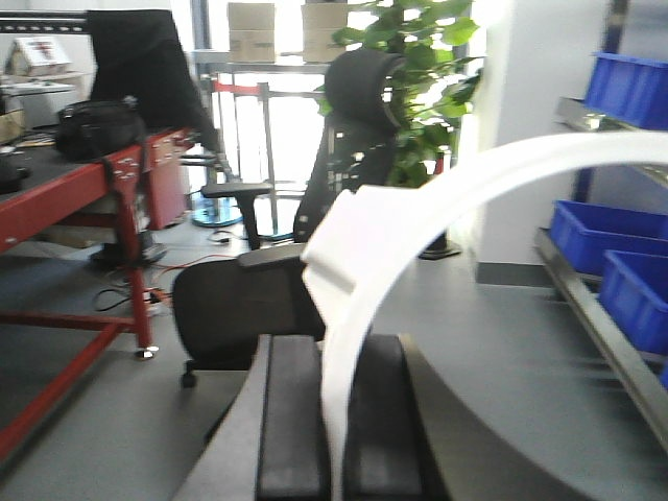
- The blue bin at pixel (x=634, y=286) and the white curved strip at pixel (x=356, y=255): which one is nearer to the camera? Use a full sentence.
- When the blue bin at pixel (x=634, y=286) and the white curved strip at pixel (x=356, y=255) are compared by distance to the camera, the closer is the white curved strip.
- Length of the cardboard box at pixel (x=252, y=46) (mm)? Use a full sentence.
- In real life, the cardboard box at pixel (x=252, y=46) is about 222 mm long.
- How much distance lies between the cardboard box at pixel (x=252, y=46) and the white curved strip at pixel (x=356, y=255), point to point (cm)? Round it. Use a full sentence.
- From the cardboard box at pixel (x=252, y=46) to the white curved strip at pixel (x=356, y=255) it is 275 cm.
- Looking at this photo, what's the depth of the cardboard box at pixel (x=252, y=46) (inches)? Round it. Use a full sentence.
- The depth of the cardboard box at pixel (x=252, y=46) is 104 in.
